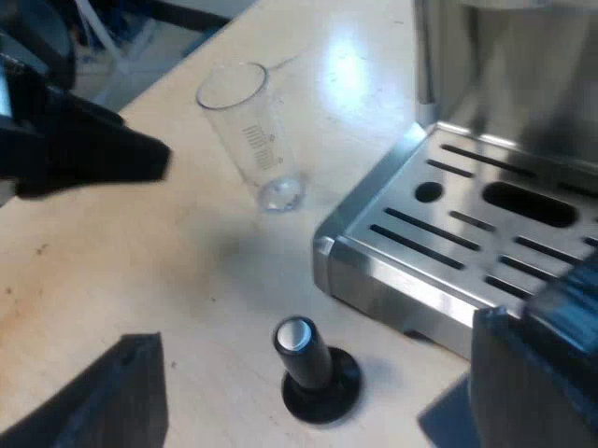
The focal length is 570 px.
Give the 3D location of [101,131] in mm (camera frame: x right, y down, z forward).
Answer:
(-100, -50, 279)

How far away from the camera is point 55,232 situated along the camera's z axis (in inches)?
20.64

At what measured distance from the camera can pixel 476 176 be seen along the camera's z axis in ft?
1.17

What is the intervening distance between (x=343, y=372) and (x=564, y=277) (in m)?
0.19

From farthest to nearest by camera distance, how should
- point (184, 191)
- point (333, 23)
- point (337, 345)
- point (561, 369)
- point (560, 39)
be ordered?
point (333, 23)
point (184, 191)
point (337, 345)
point (560, 39)
point (561, 369)

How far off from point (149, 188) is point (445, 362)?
319mm

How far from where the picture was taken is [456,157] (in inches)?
14.58

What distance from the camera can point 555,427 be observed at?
82mm

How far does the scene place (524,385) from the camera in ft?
0.30

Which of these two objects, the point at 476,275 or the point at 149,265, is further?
the point at 149,265

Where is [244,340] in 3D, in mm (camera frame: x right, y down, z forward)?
(-43, 73, 394)

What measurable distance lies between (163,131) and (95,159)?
0.31 m

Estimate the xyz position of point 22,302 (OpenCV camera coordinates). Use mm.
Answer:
(-236, 57, 478)

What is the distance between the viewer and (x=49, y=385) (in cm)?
41.6

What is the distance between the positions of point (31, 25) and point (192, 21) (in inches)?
49.00

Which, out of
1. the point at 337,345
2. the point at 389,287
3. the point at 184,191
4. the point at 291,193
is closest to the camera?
the point at 389,287

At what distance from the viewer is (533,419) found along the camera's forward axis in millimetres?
89

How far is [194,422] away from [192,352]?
0.05 meters

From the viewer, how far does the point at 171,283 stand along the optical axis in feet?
1.47

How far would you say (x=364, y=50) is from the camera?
1.896 ft

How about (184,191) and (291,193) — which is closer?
(291,193)

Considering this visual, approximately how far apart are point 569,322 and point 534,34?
0.610 feet

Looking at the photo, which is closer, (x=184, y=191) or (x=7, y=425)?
(x=7, y=425)
